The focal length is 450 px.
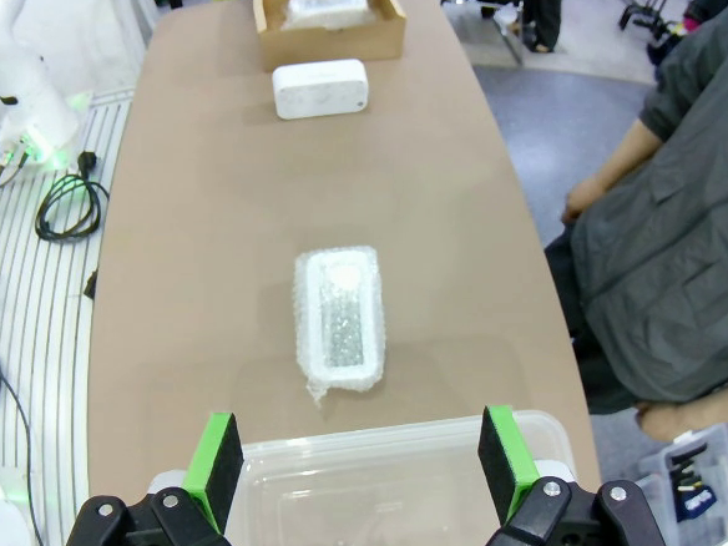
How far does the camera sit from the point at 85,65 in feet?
5.49

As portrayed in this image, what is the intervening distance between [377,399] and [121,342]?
317mm

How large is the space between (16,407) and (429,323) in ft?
2.18

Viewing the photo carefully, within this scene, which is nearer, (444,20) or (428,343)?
(428,343)

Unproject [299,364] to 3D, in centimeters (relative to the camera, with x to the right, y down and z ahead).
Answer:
(-7.2, 10.3, 50.2)

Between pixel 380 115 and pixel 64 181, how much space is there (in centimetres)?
60.4

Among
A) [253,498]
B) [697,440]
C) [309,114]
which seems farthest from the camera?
[697,440]

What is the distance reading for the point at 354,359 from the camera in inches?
17.76

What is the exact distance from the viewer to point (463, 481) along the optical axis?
0.45 m

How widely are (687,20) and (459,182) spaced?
11.253ft

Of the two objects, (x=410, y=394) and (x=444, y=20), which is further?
(x=444, y=20)

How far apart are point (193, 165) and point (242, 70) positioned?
219 millimetres

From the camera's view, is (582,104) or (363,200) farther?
(582,104)

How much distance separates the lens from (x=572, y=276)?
73.3cm

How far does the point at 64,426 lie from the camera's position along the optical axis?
1.850 feet

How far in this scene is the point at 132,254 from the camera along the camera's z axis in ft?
1.81

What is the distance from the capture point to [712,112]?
42.1cm

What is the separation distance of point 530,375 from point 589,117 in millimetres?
2054

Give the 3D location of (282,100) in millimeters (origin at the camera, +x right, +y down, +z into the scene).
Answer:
(-117, -251, 622)

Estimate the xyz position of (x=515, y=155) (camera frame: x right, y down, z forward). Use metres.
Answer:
(0.664, -0.520, 1.882)

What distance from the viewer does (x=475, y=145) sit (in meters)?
0.66

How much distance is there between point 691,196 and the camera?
46.1 cm

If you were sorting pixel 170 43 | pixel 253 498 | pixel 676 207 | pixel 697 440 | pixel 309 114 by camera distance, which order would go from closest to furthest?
pixel 253 498 → pixel 676 207 → pixel 309 114 → pixel 170 43 → pixel 697 440
